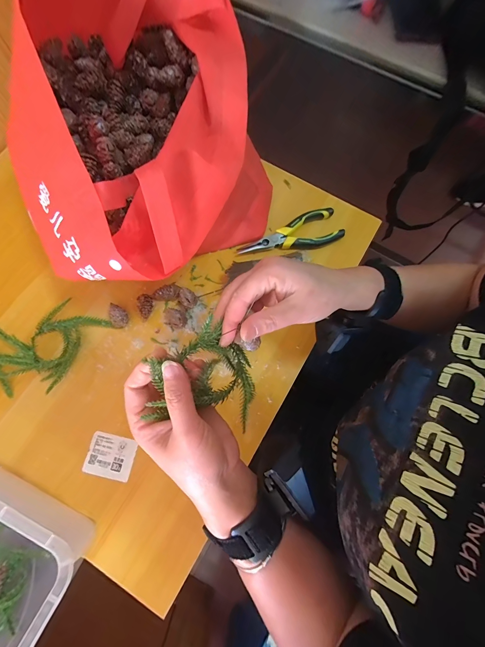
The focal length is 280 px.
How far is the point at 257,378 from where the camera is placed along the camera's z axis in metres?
0.38

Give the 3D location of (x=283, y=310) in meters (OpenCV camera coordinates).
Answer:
(0.033, -0.010, 0.224)

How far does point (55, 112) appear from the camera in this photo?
0.759ft

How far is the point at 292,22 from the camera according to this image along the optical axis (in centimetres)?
48.1

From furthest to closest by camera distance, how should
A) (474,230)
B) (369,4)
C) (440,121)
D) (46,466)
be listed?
(474,230)
(440,121)
(369,4)
(46,466)

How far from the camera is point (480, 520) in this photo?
0.537 ft

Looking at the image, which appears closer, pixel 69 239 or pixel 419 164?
pixel 69 239

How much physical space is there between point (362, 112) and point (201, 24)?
0.39 metres

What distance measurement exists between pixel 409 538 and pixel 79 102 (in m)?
0.54

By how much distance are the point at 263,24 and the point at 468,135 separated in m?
0.44

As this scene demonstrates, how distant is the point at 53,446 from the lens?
35.0 cm

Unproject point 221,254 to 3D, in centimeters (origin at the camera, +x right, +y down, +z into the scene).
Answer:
(-3.2, -10.4, 42.3)

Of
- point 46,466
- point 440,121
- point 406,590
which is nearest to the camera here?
point 406,590

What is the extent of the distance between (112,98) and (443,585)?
0.56 metres

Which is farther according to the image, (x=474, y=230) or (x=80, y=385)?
(x=474, y=230)

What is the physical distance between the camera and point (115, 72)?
36.2cm

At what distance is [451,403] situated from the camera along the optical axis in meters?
0.20

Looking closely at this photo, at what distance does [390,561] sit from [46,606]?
0.780 ft

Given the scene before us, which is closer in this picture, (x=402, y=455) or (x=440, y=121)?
(x=402, y=455)

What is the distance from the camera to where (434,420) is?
206 millimetres

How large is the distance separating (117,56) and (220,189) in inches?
9.48

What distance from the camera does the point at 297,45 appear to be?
506 millimetres

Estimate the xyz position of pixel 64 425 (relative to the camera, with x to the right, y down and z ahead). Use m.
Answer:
(-0.228, 0.130, 0.357)
